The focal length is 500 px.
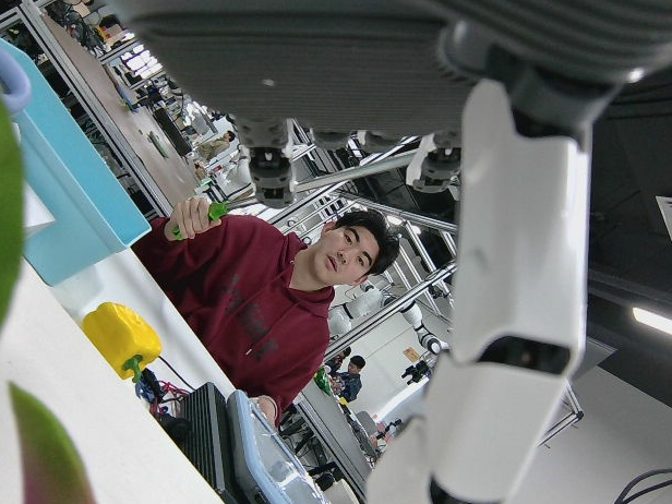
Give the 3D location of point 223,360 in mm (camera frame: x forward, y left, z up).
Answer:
(1349, 302, -291)

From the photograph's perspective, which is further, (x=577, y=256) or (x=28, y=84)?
(x=28, y=84)

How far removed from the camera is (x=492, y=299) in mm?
82

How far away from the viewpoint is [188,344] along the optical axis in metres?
1.060

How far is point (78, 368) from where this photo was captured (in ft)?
1.249

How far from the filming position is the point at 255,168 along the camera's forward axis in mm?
187

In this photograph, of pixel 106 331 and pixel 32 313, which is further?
pixel 106 331

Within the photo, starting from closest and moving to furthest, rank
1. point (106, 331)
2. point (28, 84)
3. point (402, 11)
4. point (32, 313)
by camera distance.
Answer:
point (402, 11) < point (32, 313) < point (28, 84) < point (106, 331)

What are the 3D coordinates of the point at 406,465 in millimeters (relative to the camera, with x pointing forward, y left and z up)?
(101, -14, -43)

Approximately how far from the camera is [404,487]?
10.1 centimetres

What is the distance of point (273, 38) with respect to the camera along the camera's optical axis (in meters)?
0.082

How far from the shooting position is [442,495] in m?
0.094

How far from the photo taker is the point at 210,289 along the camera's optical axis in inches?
52.90

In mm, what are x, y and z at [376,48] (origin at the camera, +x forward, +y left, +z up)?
(84, -7, 34)

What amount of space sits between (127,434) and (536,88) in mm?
401

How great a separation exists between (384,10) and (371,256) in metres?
1.283

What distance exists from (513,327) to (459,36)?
0.046 m

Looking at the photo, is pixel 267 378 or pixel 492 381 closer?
pixel 492 381

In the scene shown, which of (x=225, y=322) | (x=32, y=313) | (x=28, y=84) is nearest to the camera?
(x=32, y=313)

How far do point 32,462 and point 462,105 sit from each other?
29.4 centimetres

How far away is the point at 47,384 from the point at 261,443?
1.326 feet

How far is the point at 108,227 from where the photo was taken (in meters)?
0.607

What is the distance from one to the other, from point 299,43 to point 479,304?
0.052 m
